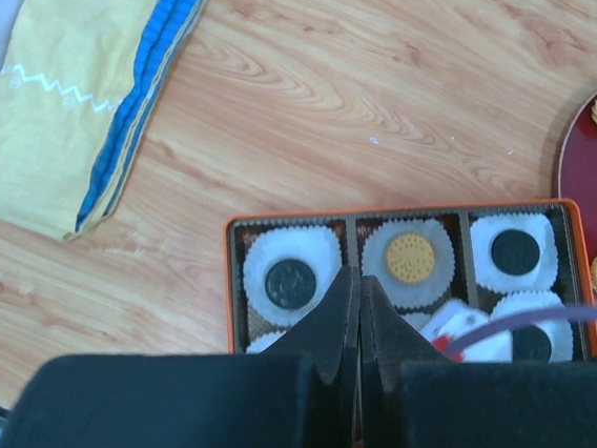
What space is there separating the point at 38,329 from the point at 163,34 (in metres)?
0.291

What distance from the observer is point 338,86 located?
46.4 cm

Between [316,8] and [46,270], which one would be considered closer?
[46,270]

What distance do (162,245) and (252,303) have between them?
10.0 centimetres

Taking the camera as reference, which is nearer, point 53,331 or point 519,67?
point 53,331

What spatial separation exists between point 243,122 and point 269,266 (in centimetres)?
14.5

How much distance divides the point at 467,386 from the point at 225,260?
39.4 cm

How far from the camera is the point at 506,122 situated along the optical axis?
0.458m

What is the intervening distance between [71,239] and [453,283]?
1.141 feet

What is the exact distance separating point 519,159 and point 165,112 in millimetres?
361

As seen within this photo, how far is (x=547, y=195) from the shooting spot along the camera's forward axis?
0.445 m

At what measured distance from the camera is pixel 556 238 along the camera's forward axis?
1.363ft

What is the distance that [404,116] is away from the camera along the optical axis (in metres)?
0.459

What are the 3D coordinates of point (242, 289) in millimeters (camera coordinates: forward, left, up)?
(420, 49, -59)

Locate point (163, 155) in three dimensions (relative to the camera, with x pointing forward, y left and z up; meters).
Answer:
(0.450, 0.126, 0.065)

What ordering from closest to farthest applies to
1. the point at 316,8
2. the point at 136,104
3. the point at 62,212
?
the point at 62,212
the point at 136,104
the point at 316,8

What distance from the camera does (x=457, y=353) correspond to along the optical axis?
24.8 cm

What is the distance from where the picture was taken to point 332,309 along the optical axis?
0.108 m

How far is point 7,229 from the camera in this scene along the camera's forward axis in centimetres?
43.8

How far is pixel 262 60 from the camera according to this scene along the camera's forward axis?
0.468 metres

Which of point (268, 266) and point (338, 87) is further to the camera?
point (338, 87)

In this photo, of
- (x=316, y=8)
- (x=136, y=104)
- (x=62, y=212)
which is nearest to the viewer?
(x=62, y=212)

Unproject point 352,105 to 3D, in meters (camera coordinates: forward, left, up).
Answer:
(0.460, -0.056, 0.120)
